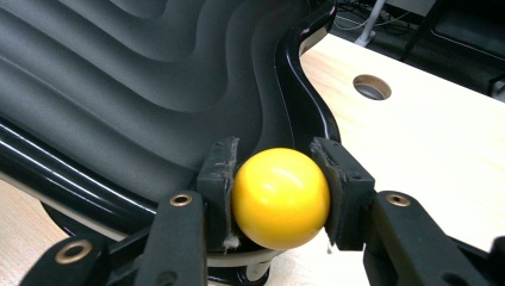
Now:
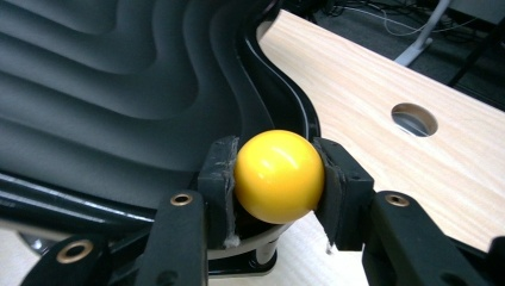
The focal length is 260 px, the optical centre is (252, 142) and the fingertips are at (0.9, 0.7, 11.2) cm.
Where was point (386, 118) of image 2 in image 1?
[349, 88]
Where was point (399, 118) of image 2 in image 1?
[359, 88]
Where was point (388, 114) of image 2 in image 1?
[351, 85]
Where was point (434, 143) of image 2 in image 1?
[390, 106]
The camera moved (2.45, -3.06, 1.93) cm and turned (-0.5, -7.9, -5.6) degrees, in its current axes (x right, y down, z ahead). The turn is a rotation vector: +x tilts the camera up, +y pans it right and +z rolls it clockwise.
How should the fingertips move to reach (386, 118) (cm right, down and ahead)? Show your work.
Same point in image 1: (349, 88)
Lens distortion: small
With the camera's turn undone = (349, 88) rotated by (0.5, 7.9, 5.6) degrees = (398, 94)
Disparity in y = 94 - 118 = -24 px
Pixels from centre = 94 - 142 = -48 px
Depth = (focal length · move down - pixels from centre · move ahead) / disparity = (260 · (-3.06) - (-48) · 1.93) / (-24) = (-795.6 - (-92.64)) / (-24) = -702.96 / (-24) = 29.3 cm
Right of the camera ≈ 15.3 cm
Down from the camera ≈ -2.7 cm
Offset = (right, down, depth) - fingertips = (15.3, -2.7, 29.3) - (0.9, 0.7, 11.2) = (14.4, -3.4, 18.1) cm
Is that point where the fingertips would close? no
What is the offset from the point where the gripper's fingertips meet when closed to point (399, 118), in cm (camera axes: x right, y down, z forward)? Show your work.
Same point in image 1: (359, 88)
Lens distortion: small
With the camera's turn undone = (359, 88) rotated by (0.5, 7.9, 5.6) degrees = (409, 95)
Disparity in y = 95 - 118 = -23 px
Pixels from centre = 95 - 142 = -47 px
Depth = (focal length · move down - pixels from centre · move ahead) / disparity = (260 · (-3.06) - (-47) · 1.93) / (-23) = (-795.6 - (-90.71)) / (-23) = -704.89 / (-23) = 30.6 cm
Right of the camera ≈ 17.5 cm
Down from the camera ≈ -2.9 cm
Offset = (right, down, depth) - fingertips = (17.5, -2.9, 30.6) - (0.9, 0.7, 11.2) = (16.6, -3.6, 19.4) cm
Is that point where the fingertips would close? no
